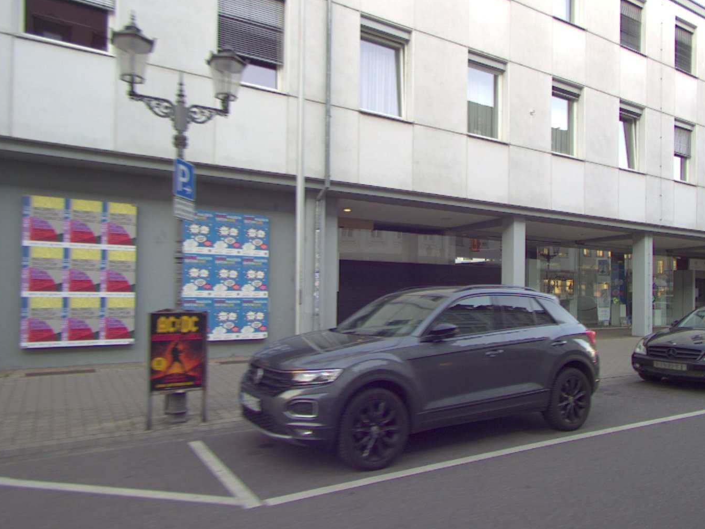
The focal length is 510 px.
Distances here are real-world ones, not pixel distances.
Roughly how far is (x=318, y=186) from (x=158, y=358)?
20.5 ft

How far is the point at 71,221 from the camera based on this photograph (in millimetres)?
9305

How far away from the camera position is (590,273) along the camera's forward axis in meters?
23.8

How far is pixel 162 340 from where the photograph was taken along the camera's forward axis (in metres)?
5.74

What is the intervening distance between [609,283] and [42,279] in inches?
897

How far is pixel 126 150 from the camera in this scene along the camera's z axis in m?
9.22

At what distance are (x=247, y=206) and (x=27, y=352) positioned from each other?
4793mm

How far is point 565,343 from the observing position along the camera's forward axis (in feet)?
18.2

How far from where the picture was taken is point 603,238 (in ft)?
68.1

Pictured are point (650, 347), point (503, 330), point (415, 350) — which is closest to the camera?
point (415, 350)

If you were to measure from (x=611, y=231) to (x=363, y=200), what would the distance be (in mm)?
10710

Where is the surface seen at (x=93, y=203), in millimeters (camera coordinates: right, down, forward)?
(-4677, -1045, 9445)

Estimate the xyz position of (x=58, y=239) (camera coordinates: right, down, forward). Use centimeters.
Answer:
(-517, -42, 918)

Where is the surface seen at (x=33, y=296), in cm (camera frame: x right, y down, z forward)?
(-549, 54, 896)

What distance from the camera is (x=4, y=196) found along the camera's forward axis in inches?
352

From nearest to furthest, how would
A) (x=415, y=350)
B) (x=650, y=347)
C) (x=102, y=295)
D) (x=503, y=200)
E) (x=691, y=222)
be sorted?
(x=415, y=350) → (x=650, y=347) → (x=102, y=295) → (x=503, y=200) → (x=691, y=222)

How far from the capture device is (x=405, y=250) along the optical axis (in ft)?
53.0

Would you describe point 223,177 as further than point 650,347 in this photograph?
Yes

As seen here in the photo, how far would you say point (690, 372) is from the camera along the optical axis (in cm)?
798

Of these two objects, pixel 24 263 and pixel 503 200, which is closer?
pixel 24 263

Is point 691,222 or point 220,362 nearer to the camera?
point 220,362

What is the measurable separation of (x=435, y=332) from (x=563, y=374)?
192 centimetres

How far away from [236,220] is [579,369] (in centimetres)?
734
